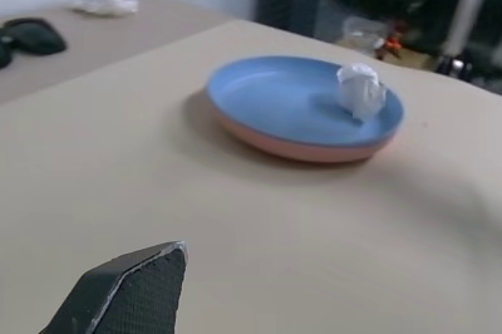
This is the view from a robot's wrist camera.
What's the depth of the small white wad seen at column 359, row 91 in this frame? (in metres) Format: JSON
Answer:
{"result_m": 0.50}
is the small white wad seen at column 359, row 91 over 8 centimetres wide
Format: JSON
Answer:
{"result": false}
